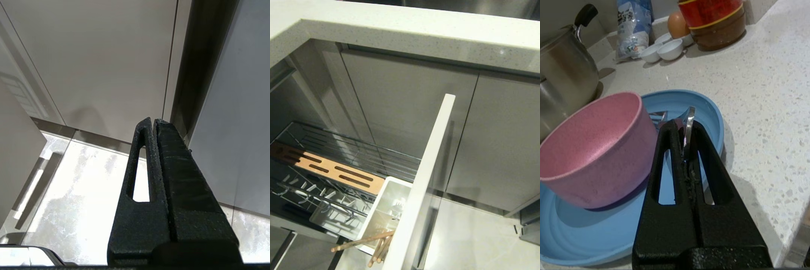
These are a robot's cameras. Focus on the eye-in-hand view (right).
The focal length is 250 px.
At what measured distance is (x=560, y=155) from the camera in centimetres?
25.5

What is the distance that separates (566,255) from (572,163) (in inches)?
4.24

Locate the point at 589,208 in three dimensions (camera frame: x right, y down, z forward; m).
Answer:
(-0.073, 0.063, 0.214)

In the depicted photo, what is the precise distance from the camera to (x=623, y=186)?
202mm

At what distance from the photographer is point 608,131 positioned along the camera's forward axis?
28.6 centimetres

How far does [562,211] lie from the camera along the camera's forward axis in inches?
9.16

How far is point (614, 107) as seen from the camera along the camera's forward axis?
0.893ft

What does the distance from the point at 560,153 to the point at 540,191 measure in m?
0.042

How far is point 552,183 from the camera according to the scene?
0.185 m

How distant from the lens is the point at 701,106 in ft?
0.807

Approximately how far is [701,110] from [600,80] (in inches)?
14.31

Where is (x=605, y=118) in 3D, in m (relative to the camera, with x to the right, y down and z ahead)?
(-0.078, -0.019, 0.279)

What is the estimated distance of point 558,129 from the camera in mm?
259

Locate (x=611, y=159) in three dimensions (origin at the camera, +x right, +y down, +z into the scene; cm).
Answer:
(-4.7, 1.8, 18.4)

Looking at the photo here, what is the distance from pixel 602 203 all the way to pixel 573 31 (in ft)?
1.096

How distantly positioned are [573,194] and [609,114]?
0.108 m

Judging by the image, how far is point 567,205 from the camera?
23.8cm
